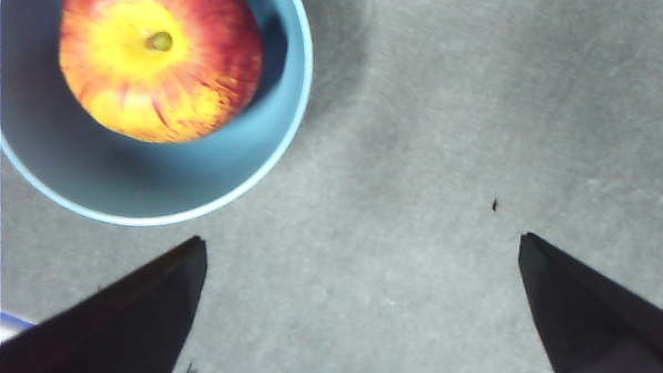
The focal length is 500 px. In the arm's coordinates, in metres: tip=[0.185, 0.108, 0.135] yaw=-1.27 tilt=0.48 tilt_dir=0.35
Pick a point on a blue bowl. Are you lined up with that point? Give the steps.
Blue bowl: at (109, 177)
Where the gripper would land: (369, 219)
Gap right in the picture ~ -0.105 m
Gap up in the picture ~ 0.018 m
Picture right, in the arm's axes = (cos(yaw), sin(yaw)) = (cos(-1.27), sin(-1.27)) = (0.296, -0.955)
Picture up, in the arm's axes = (-sin(yaw), cos(yaw)) = (0.955, 0.296)
Move = gap right * picture right + gap up * picture up = -0.105 * (0.296, -0.955) + 0.018 * (0.955, 0.296) = (-0.014, 0.106) m
Target = tip + move = (0.185, 0.108) + (-0.014, 0.106) = (0.171, 0.214) m
Length of the move = sqrt((-0.014)**2 + 0.106**2) = 0.107 m
Lined up (within 0.02 m)? 0.107 >= 0.02, so no
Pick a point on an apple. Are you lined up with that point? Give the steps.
Apple: at (161, 51)
Where the gripper would land: (369, 219)
Gap right in the picture ~ -0.074 m
Gap up in the picture ~ 0.062 m
Picture right, in the arm's axes = (cos(yaw), sin(yaw)) = (cos(-1.27), sin(-1.27)) = (0.296, -0.955)
Picture up, in the arm's axes = (-sin(yaw), cos(yaw)) = (0.955, 0.296)
Move = gap right * picture right + gap up * picture up = -0.074 * (0.296, -0.955) + 0.062 * (0.955, 0.296) = (0.037, 0.089) m
Target = tip + move = (0.185, 0.108) + (0.037, 0.089) = (0.222, 0.197) m
Length of the move = sqrt(0.037**2 + 0.089**2) = 0.096 m
Lined up (within 0.02 m)? 0.096 >= 0.02, so no
